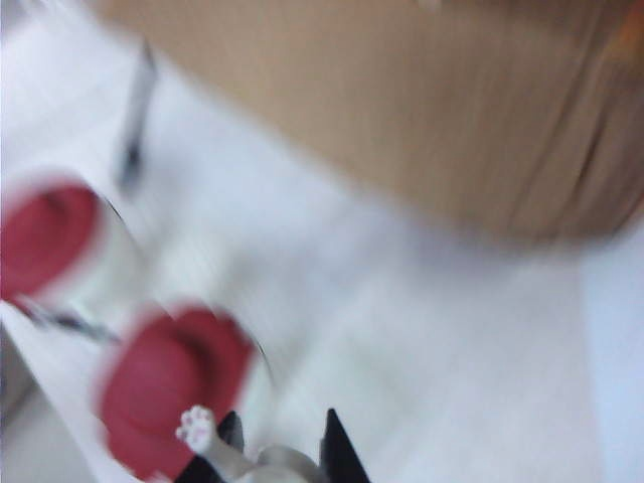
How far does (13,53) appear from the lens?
391 millimetres

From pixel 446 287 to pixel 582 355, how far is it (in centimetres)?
6.4

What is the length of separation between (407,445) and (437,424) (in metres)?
0.016

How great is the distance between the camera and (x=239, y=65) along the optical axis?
0.146 m

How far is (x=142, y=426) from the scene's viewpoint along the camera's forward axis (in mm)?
157

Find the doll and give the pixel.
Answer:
(243, 458)

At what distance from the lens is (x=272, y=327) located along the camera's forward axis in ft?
0.780

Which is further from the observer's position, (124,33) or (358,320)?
(358,320)

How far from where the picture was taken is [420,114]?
0.392 feet

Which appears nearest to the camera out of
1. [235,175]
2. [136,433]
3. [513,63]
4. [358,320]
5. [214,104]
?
[513,63]

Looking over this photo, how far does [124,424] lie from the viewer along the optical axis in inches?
6.44

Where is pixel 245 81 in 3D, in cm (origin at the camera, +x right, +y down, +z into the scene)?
(-2.6, -5.0, 14.6)

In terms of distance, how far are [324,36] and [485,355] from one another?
0.154 metres

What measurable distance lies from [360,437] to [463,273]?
92 millimetres

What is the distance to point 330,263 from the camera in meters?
0.245

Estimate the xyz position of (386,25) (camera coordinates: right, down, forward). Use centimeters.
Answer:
(1.6, -5.8, 12.5)

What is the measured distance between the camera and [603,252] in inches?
8.50

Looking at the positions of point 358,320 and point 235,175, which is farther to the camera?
point 235,175
